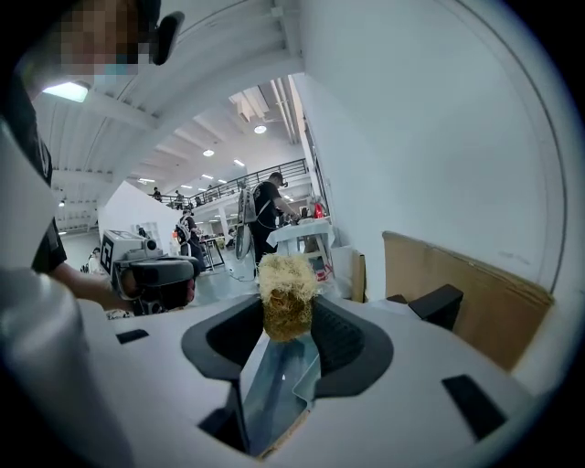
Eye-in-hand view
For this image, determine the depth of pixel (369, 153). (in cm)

I'd estimate 54.3 centimetres.

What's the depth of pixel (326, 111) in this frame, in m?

It's about 0.976 metres away.

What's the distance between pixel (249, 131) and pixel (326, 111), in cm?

Roughly 589.9 centimetres in a straight line.

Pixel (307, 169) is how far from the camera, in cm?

Pixel (307, 169) sits about 651.9 centimetres away.

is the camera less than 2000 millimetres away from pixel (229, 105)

nope

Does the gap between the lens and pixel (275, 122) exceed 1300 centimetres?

nope

